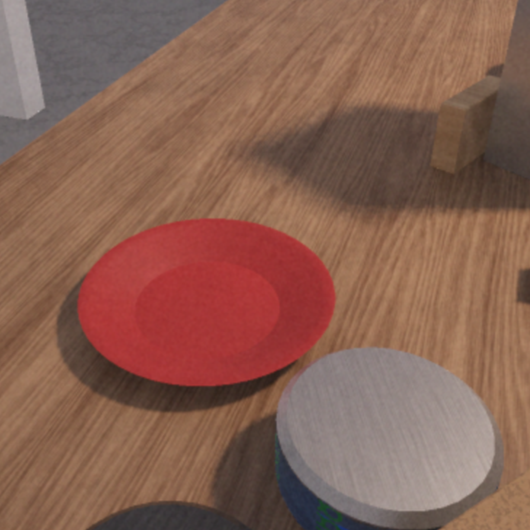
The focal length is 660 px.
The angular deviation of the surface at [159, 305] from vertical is 90°.
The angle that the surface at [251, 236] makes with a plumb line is 65°.
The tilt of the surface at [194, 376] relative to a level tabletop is 23°.
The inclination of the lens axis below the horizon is 38°.
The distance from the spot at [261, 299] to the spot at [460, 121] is 20.2 centimeters.
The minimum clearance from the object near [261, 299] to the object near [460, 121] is 15.4 centimeters.
